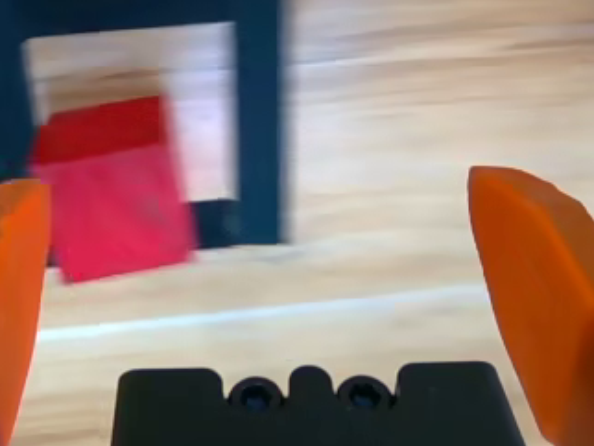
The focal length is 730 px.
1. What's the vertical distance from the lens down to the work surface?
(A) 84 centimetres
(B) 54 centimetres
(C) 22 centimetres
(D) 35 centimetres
(C) 22 centimetres
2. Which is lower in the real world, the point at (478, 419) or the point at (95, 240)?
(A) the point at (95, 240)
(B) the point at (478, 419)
(A) the point at (95, 240)
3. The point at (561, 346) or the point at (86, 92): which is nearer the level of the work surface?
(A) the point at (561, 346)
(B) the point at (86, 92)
(B) the point at (86, 92)
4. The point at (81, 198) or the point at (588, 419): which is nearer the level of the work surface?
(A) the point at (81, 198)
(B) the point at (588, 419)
(A) the point at (81, 198)
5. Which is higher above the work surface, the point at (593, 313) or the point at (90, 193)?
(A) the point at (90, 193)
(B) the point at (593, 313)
(B) the point at (593, 313)
